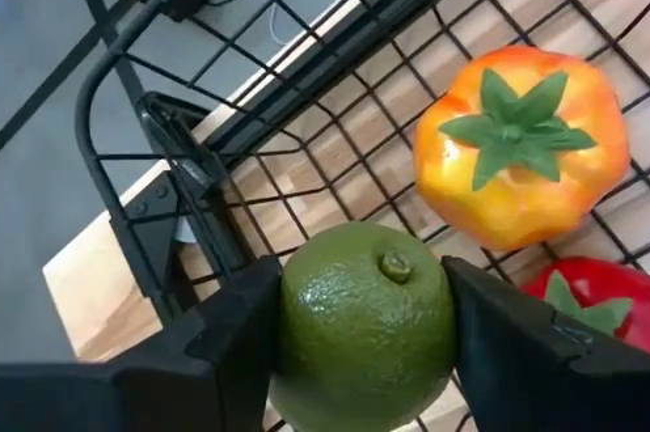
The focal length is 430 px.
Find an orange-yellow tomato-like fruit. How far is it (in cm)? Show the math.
Position in the image: (515, 145)
Edges: (449, 223), (593, 67)
Size in pixels = √((593 - 449)² + (223 - 67)²) = 212 px
Real size ≈ 7.5 cm
Depth = focal length · real size / size in pixels = 430 · 7.5 / 212 = 15.2 cm
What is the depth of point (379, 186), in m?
0.23
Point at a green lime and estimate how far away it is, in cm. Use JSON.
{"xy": [367, 321], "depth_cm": 8.2}
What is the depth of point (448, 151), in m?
0.16
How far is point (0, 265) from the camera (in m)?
1.75
